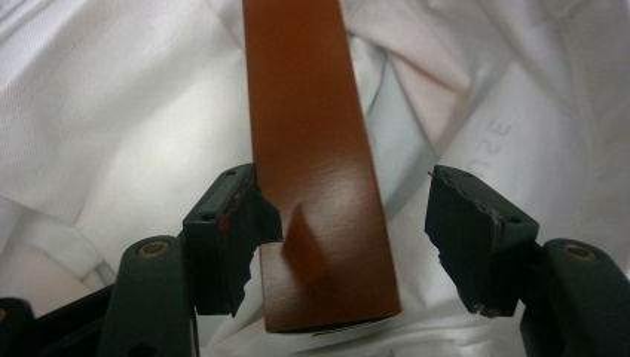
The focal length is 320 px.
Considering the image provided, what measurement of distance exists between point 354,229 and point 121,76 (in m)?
0.159

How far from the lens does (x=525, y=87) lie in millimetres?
149

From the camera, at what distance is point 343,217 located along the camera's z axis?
0.123 metres

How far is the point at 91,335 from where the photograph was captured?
62 millimetres

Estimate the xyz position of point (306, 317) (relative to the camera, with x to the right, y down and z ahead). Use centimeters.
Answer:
(-0.3, 4.9, 11.4)

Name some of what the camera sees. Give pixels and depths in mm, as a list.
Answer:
- box (312, 149): 134 mm

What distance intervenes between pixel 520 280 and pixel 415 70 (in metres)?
0.158

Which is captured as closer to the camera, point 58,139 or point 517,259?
point 517,259

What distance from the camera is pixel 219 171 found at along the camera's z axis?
201 mm

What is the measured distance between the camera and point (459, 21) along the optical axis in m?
0.186

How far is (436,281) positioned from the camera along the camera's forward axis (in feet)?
0.488

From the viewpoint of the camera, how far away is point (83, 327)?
0.063 m

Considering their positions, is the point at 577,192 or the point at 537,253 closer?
the point at 537,253

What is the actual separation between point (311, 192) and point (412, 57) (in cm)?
12.2

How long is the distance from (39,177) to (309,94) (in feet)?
0.475

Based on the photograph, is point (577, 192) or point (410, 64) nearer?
point (577, 192)

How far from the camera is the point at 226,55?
0.212 metres

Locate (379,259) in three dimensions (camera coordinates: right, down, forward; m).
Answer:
(0.023, 0.029, 0.116)
